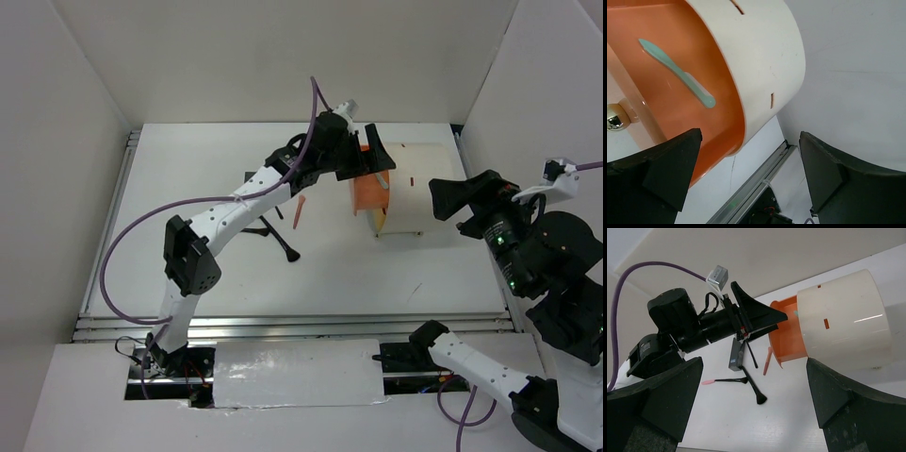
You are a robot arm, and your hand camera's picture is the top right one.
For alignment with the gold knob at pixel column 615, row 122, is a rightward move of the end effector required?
no
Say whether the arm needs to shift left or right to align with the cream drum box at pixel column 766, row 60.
right
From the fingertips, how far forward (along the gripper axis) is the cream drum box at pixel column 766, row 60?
~0.101 m
